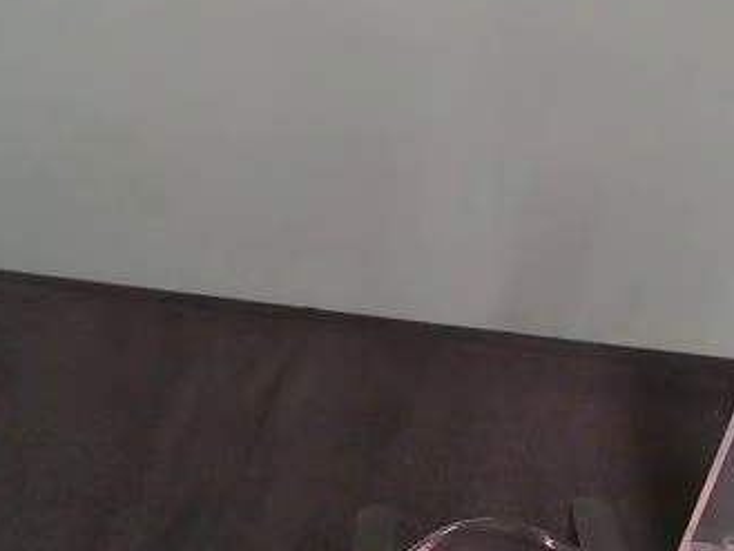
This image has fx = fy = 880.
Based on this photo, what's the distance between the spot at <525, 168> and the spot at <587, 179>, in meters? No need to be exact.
~0.04 m.
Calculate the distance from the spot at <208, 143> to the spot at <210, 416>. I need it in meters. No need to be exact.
~0.37 m.
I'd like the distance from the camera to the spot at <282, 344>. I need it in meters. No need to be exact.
~0.28 m.
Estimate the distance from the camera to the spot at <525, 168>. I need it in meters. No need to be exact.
~0.57 m.
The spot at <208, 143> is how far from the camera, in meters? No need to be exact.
~0.60 m.
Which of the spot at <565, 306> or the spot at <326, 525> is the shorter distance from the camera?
The spot at <326, 525>.
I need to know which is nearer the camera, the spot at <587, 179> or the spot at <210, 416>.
The spot at <210, 416>.
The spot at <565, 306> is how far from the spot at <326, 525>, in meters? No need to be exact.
~0.45 m.
